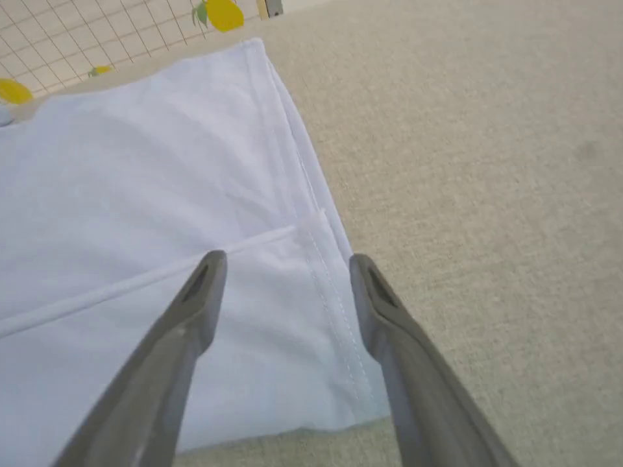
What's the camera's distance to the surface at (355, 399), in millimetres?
133

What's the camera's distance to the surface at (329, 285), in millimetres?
154

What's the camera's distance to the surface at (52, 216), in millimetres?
196

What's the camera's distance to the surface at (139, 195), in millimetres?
198

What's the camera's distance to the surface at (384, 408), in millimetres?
131

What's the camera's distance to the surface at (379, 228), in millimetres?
173

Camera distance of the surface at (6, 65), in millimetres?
684

